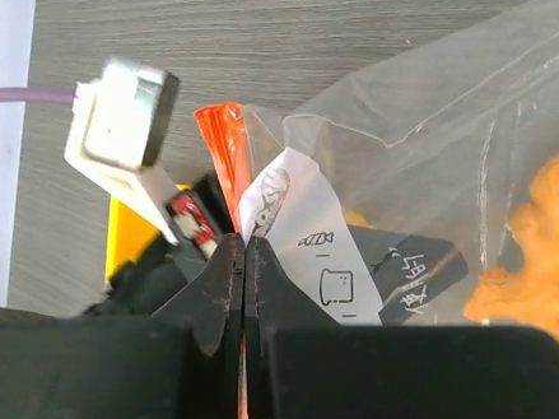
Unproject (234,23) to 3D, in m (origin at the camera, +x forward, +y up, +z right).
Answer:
(0.432, 0.164, -0.040)

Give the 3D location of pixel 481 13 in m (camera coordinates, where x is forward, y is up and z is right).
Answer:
(0.315, 0.125, 0.128)

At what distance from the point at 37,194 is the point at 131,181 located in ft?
1.669

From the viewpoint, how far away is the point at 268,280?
104 mm

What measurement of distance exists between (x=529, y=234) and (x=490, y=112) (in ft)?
0.259

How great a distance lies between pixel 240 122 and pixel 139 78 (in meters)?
0.061

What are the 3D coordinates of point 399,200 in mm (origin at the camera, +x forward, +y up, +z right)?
(338, 6, 80)

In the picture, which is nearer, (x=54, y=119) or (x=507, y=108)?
(x=507, y=108)

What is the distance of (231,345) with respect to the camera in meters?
0.072

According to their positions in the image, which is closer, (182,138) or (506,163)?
(506,163)

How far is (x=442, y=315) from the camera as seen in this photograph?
11.28 inches

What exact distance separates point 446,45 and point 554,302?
171 millimetres

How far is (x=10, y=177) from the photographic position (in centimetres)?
68.4

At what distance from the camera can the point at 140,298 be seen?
211 mm

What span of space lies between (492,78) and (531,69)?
0.022 metres

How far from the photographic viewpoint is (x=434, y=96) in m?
0.332

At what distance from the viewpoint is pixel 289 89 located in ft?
1.317

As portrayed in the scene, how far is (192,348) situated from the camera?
42 mm

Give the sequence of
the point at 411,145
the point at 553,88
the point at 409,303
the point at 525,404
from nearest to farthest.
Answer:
the point at 525,404
the point at 409,303
the point at 553,88
the point at 411,145

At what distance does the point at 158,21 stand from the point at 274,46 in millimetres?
153

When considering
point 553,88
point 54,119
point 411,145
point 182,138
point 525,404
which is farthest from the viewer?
point 54,119

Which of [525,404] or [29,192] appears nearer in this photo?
[525,404]

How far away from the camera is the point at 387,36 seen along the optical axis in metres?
0.352
